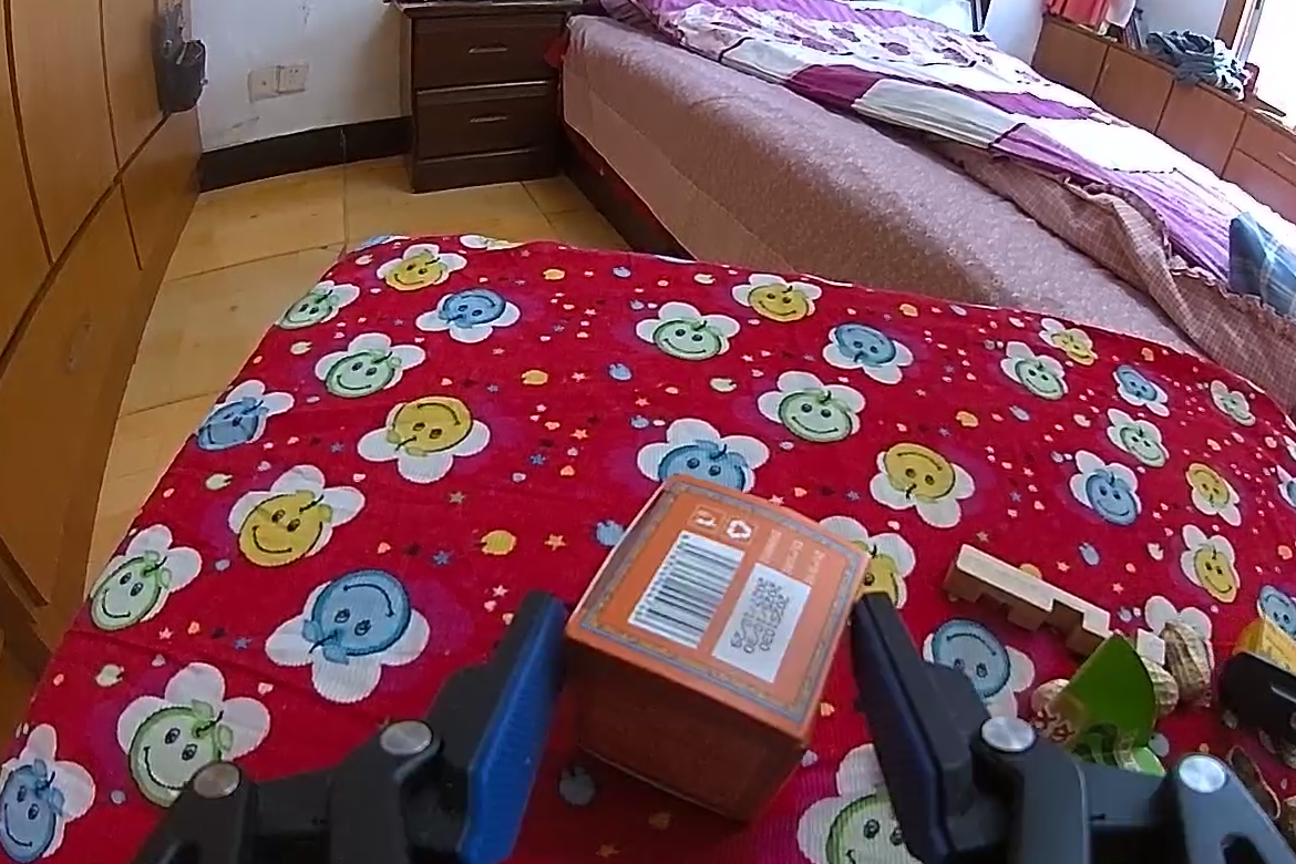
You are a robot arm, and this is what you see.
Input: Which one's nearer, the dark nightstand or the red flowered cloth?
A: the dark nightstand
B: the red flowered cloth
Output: B
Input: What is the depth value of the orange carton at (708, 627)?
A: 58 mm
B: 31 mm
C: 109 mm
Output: C
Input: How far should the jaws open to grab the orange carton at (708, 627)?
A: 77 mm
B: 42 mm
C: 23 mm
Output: B
